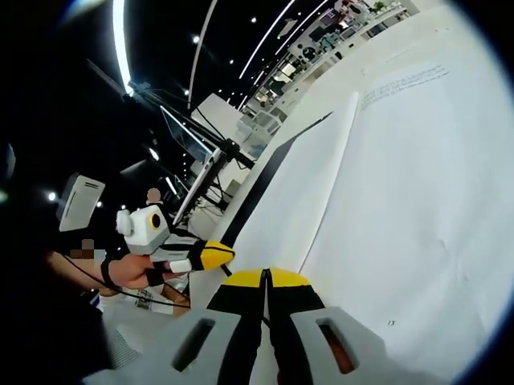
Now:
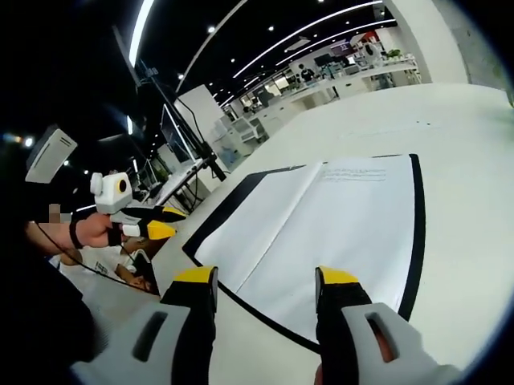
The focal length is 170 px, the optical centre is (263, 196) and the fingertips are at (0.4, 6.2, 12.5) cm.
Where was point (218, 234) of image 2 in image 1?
[251, 224]
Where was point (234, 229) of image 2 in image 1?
[270, 211]
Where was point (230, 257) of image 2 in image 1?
[270, 246]
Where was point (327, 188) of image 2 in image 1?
[379, 107]
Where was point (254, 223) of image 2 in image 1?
[295, 193]
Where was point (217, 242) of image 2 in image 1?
[250, 233]
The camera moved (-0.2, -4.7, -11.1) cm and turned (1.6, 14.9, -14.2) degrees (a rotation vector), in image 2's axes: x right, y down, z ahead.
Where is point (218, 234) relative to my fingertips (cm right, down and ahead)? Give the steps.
In image 1: (251, 224)
Lens distortion: small
Without the rotation = (251, 224) rotated by (-1.6, -14.9, 14.2) degrees = (197, 221)
Shift in x = 197 - 218 = -21 px
Pixels from centre = 197 - 263 = -66 px
Depth = (focal length * move right - pixels from centre * move ahead) / shift = (170 * (-0.2) - (-66) * (-11.1)) / (-21) = (-34 - 732.6) / (-21) = -766.6 / (-21) = 36.5 cm
Right of the camera: about -10.0 cm
Down from the camera: about 8.6 cm
From the fingertips = (right, down, depth) - fingertips = (-10.0, 8.6, 36.5) - (0.4, 6.2, 12.5) = (-10.4, 2.4, 24.0) cm
Between the fingers? no
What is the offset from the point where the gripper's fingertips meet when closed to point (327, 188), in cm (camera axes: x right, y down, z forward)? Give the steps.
In image 1: (379, 107)
Lens distortion: too large to triangulate
Estimated depth: about 27.2 cm
Right of the camera: about 10.7 cm
Down from the camera: about -1.4 cm
From the fingertips = (right, down, depth) - fingertips = (10.7, -1.4, 27.2) - (0.4, 6.2, 12.5) = (10.3, -7.6, 14.7) cm
Between the fingers? no
